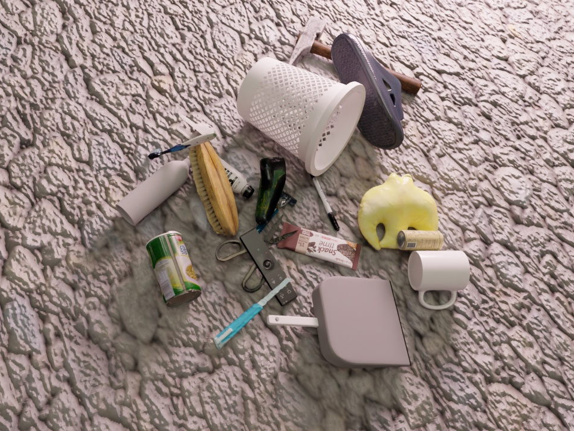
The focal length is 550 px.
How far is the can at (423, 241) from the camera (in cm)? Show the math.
Edges: (396, 240), (443, 240)
Physical size across the line of sight ≈ 8.9 cm
Size in the image = 443 − 396 = 47 px
Distance = focal length × physical size / size in the image = 550 × 8.9 / 47 = 104.1 cm
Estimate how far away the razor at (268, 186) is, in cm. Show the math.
Edges: (273, 157), (267, 223)
Physical size across the line of sight ≈ 12.8 cm
Size in the image = √((273 − 267)² + (223 − 157)²) = 66 px
Distance = focal length × physical size / size in the image = 550 × 12.8 / 66 = 106.7 cm
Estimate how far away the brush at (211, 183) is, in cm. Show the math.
Edges: (200, 143), (230, 236)
Physical size across the line of sight ≈ 18.6 cm
Size in the image = √((230 − 200)² + (236 − 143)²) = 98 px
Distance = focal length × physical size / size in the image = 550 × 18.6 / 98 = 104.4 cm
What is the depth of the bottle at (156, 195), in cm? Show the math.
Edges: (123, 216), (189, 160)
Physical size across the line of sight ≈ 16.6 cm
Size in the image = √((189 − 123)² + (216 − 160)²) = 87 px
Distance = focal length × physical size / size in the image = 550 × 16.6 / 87 = 104.9 cm
